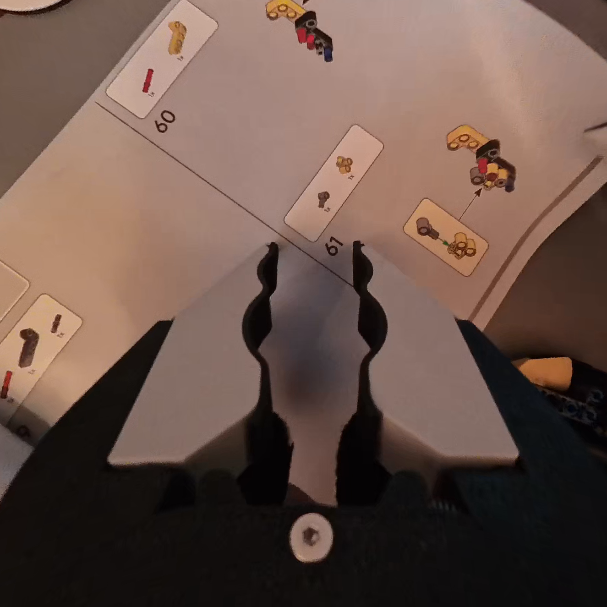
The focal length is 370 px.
The vector from the surface at x=359, y=399 to the surface at x=401, y=122 has a length of 5.1 in.
From the lens, the surface at x=218, y=59 is about 6.1 in away.
The surface at x=446, y=548 sits 2.0 in from the camera.
The camera is separated from the surface at x=445, y=248 by 6.2 in.
Straight-line distance, the surface at x=445, y=248 to the surface at x=348, y=7: 4.6 in.
Measured in 3D, the distance from the surface at x=218, y=59 to the surface at x=324, y=380 is 5.7 in.
Comparing the surface at x=359, y=399 and the surface at x=348, y=7, the more distant object is the surface at x=348, y=7.
